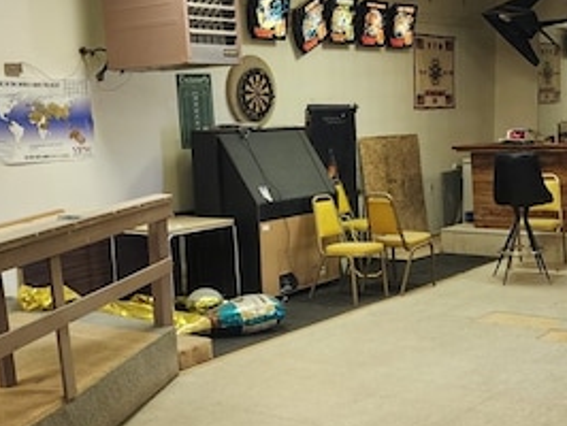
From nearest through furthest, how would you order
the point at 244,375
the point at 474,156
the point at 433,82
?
the point at 244,375
the point at 474,156
the point at 433,82

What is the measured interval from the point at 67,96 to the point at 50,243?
2687 millimetres

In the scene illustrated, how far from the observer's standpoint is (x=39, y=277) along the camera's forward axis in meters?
5.99

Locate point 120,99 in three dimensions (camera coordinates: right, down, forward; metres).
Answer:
(-1.23, -0.86, 6.57)

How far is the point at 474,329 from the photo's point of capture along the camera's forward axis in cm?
574

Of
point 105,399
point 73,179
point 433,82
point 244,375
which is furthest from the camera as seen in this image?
point 433,82

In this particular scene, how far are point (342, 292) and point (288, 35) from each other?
2.59 metres

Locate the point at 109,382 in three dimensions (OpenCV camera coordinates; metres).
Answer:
(-0.84, 0.83, 4.10)

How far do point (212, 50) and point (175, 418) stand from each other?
286cm

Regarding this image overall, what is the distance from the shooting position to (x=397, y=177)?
9.25m

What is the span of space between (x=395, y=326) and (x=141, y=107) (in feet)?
8.66

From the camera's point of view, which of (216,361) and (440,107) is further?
(440,107)

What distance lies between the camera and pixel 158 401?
456 centimetres

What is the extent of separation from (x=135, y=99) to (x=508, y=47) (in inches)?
244

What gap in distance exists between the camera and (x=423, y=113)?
32.5 feet

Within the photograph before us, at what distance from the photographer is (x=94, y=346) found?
4527 mm

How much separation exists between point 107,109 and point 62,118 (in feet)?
1.39

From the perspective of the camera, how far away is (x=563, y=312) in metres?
6.13

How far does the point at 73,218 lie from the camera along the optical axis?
410cm

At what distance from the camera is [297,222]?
279 inches

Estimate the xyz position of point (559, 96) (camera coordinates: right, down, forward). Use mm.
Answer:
(3680, -1539, 11163)

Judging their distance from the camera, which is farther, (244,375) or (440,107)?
(440,107)

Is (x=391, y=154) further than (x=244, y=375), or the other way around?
(x=391, y=154)
